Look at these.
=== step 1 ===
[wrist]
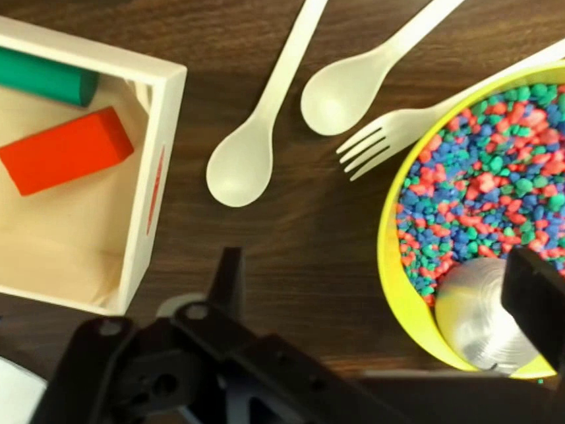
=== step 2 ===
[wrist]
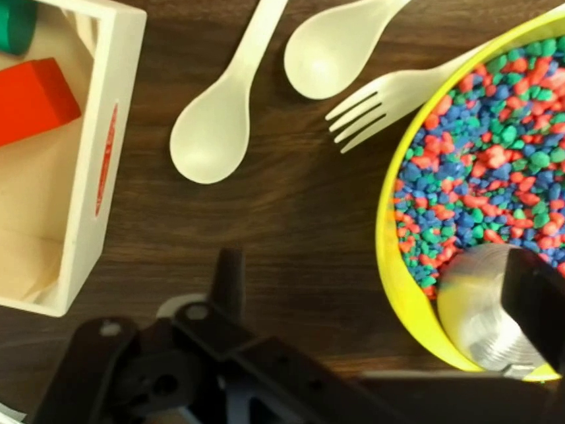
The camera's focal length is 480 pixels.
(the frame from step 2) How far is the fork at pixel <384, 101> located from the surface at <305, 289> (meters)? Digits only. 0.119
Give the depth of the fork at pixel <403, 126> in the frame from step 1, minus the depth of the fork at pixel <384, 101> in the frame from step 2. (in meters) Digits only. 0.040
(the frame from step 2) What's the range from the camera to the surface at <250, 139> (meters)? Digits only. 0.255
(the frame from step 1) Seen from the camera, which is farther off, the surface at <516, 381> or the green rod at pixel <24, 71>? green rod at pixel <24, 71>
